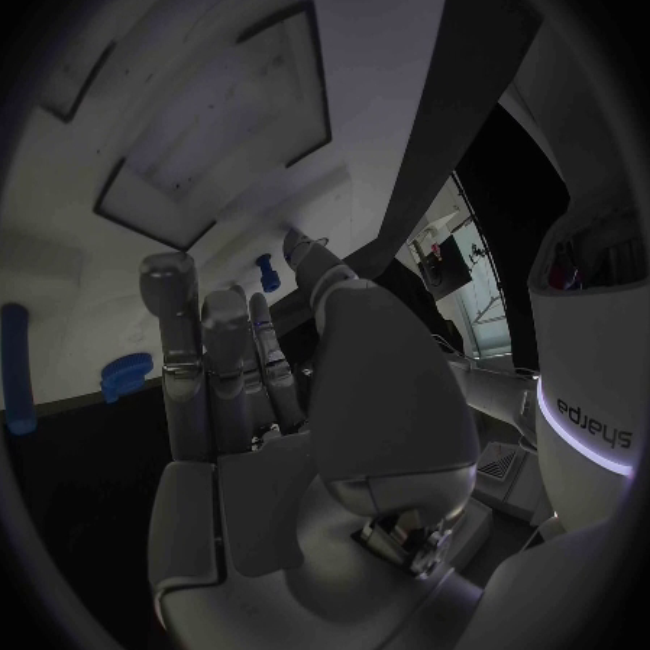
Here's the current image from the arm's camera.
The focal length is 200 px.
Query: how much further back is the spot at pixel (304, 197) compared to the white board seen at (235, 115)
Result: Approx. 0.064 m.
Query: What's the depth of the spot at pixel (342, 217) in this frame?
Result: Approx. 0.143 m.
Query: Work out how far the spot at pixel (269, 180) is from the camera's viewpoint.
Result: Approx. 0.076 m.
